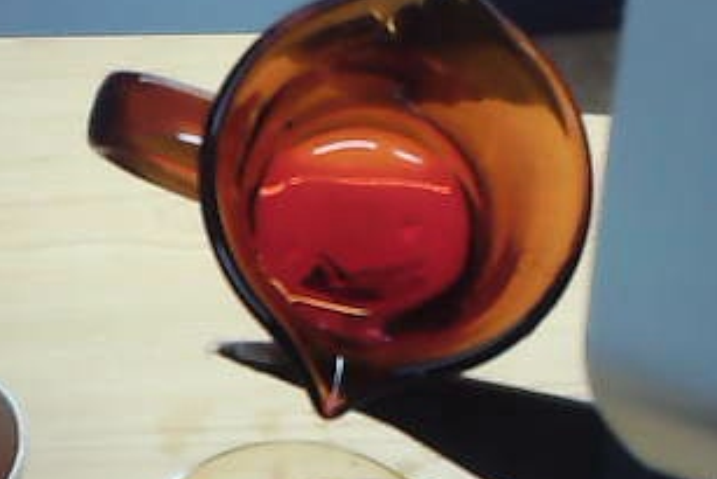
width across the amber measuring cup located at [384, 167] (millimetres):
57
